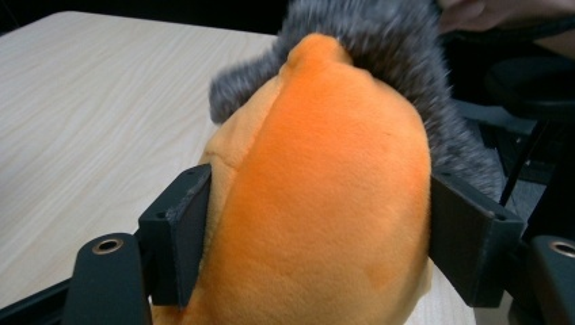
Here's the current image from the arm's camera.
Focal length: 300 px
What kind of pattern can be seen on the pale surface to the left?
It has a light wood-grain pattern.
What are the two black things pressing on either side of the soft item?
Gripper fingers
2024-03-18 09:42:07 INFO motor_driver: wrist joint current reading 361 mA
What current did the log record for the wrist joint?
The log recorded a wrist joint current of 361 mA.
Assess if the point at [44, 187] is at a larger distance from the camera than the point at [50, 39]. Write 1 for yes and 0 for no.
0
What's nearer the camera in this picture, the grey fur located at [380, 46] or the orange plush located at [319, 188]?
the orange plush
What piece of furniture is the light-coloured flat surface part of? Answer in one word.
Table
